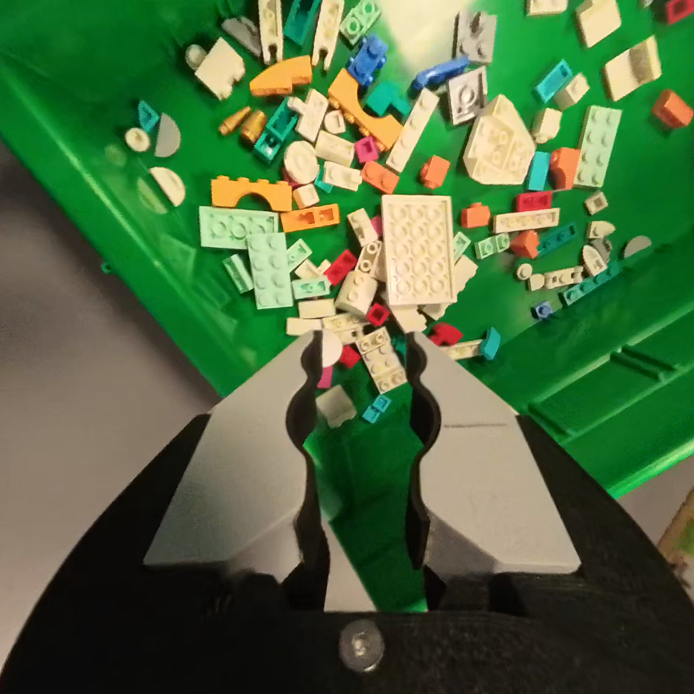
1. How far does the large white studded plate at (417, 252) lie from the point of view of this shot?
~18.1 cm
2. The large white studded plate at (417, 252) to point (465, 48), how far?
~8.1 cm
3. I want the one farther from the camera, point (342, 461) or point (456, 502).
point (342, 461)
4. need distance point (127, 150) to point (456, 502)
~17.7 cm
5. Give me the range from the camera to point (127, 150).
~16.5 cm
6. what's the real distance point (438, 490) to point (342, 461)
~12.7 cm
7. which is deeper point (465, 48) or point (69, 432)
point (69, 432)
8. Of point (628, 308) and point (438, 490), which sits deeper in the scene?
point (628, 308)
